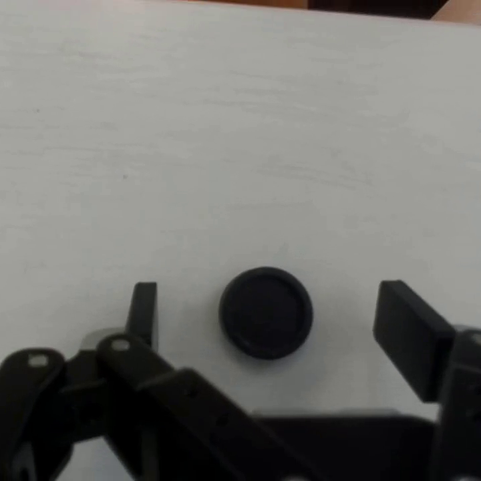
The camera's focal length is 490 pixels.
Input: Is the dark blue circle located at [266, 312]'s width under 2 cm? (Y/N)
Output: N
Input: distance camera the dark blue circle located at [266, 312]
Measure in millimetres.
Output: Somewhere near 166 mm.
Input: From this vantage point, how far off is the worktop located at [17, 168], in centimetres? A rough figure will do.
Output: It's roughly 17 cm from the lens.
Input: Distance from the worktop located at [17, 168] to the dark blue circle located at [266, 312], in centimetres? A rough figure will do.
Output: Looks like 10 cm.
